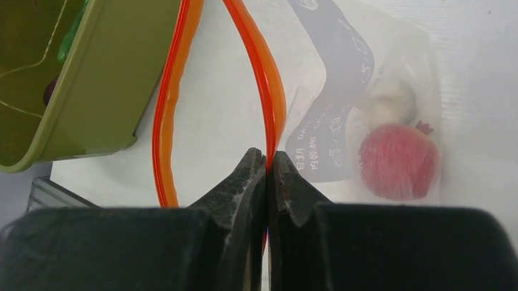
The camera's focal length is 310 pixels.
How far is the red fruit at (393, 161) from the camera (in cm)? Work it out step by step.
Physical size ≈ 8.1 cm
Endpoints: (361, 163), (440, 160)
Apparent size = √((440 - 361)² + (163 - 160)²) = 79 px
Depth = focal length × physical size / apparent size = 310 × 8.1 / 79 = 31.8 cm
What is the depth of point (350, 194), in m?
0.338
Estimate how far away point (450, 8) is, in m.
0.326
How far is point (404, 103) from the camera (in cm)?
33.2
